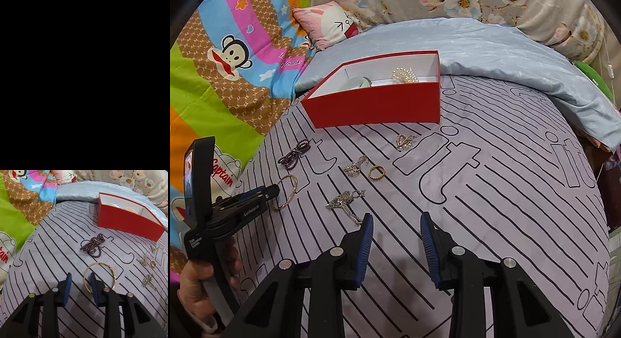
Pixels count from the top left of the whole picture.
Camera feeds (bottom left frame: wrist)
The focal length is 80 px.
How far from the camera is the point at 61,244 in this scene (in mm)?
159

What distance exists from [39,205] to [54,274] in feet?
1.122

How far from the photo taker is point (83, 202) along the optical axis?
301 millimetres

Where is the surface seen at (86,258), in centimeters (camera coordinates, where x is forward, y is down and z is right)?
(14.6, 0.8, 0.5)

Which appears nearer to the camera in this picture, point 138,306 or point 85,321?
point 138,306

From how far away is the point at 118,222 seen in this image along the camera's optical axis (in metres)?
0.180

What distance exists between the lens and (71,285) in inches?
4.60

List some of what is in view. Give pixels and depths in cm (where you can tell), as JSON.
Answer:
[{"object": "cartoon monkey quilt", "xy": [3, 215]}, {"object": "gold bangle", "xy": [112, 272]}, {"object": "gold ring", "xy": [153, 264]}, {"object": "red box", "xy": [125, 224], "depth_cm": 17.9}, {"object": "dark beaded bracelet", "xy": [94, 246]}]

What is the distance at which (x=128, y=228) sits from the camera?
189 millimetres

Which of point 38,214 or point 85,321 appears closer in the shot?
point 85,321

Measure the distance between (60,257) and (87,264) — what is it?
5.1 centimetres

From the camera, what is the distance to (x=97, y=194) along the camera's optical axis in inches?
12.05

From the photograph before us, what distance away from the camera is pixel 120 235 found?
189 mm

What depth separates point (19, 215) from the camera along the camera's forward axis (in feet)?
0.604

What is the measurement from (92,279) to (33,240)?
0.521 ft

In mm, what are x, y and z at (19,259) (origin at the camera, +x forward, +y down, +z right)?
(131, 13, -139)

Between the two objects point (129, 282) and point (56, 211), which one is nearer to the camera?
point (129, 282)

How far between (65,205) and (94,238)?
0.764 ft
